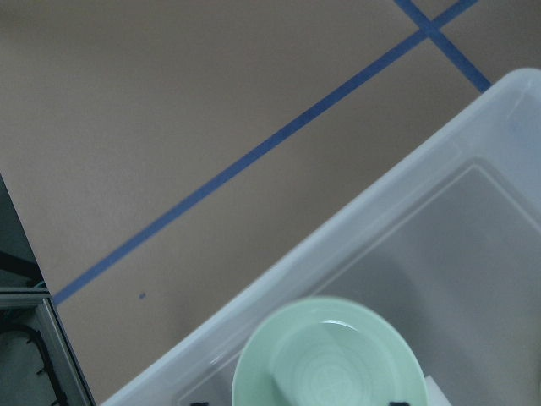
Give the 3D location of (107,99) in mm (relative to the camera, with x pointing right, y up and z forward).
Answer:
(-159, 103, 383)

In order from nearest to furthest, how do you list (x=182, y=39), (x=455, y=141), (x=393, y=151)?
(x=455, y=141) → (x=393, y=151) → (x=182, y=39)

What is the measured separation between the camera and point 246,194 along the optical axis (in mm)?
329

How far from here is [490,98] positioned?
0.199 m

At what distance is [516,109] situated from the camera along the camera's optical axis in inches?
8.70

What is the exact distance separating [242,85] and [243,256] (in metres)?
0.152

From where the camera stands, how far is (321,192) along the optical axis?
314 mm

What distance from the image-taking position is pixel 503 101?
21.3 cm

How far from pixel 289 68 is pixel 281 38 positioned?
32 mm

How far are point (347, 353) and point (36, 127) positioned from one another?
0.364 meters

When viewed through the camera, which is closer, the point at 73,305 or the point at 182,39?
the point at 73,305

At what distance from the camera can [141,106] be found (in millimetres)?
372

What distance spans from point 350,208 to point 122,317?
0.232 metres

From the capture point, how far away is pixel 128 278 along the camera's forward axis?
0.339 meters

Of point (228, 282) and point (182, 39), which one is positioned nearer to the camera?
point (228, 282)

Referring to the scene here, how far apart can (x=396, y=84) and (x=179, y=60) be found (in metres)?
0.199

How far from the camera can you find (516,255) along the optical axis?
27.1 centimetres

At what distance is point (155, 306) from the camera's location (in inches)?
12.92

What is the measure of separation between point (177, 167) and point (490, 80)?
26.3 cm

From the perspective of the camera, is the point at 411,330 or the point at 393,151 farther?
the point at 393,151

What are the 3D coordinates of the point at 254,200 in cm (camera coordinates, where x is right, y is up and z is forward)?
(-1.3, 0.4, 32.6)

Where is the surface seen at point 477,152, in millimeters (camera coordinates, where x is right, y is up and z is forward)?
(150, 38, 286)

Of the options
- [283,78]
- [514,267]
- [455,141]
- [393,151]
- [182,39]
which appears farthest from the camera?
[182,39]
